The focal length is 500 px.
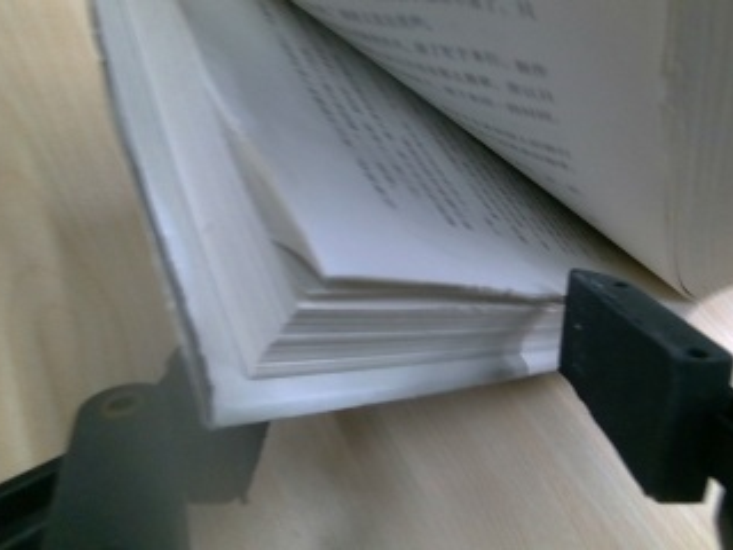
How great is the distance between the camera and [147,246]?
154 millimetres

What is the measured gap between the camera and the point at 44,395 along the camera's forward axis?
12.2cm

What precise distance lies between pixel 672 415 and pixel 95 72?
0.695 ft

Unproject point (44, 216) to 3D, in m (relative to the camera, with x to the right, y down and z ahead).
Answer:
(-0.095, -0.017, 0.149)

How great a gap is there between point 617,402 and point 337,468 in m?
0.08

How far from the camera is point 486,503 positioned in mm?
142

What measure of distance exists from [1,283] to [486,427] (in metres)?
0.14

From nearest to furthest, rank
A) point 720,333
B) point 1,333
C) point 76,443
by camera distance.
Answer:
point 76,443 < point 1,333 < point 720,333

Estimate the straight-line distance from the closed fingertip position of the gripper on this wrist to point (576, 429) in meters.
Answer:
0.09

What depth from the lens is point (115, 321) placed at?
5.43 inches

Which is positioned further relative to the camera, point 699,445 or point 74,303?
point 74,303

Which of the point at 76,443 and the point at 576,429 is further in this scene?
the point at 576,429

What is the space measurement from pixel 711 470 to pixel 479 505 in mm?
80

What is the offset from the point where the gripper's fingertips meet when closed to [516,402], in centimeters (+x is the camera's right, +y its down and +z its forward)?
(3.9, 3.6, 5.3)

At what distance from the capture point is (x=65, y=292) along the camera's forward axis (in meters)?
0.14

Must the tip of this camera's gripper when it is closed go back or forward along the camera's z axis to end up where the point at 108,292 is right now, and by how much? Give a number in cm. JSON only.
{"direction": "forward", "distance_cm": 3.0}

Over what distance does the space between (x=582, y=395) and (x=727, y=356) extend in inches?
1.12

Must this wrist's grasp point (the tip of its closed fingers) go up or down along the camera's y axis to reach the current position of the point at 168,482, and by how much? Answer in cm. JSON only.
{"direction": "down", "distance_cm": 1.7}

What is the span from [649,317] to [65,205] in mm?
159

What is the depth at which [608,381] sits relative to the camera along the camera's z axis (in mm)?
86

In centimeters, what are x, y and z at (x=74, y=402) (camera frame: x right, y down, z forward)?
(-7.1, 3.1, 12.3)

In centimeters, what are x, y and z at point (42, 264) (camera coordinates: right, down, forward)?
(-9.0, -0.3, 14.0)

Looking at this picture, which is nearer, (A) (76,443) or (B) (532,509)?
(A) (76,443)

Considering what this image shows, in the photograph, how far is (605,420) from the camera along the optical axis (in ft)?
0.28

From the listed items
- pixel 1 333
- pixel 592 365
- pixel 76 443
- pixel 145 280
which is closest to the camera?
pixel 76 443

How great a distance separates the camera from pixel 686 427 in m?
0.07

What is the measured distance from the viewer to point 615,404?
84 mm
